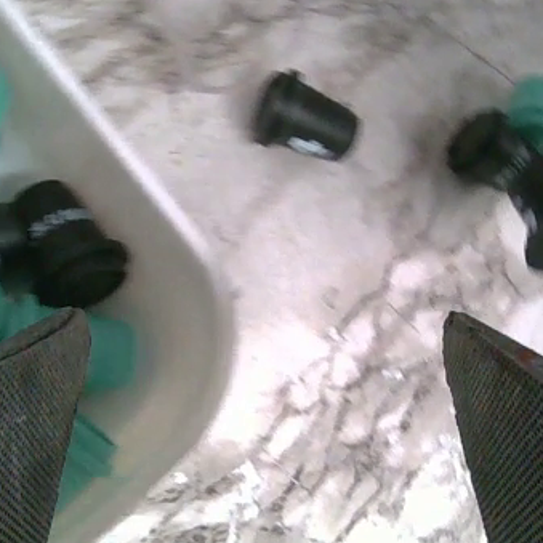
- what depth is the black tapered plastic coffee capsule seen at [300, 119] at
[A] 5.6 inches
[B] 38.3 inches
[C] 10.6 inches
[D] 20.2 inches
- C
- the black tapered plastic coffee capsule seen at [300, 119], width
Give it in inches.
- 1.1 inches
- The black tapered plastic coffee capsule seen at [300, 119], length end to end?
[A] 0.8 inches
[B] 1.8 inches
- B
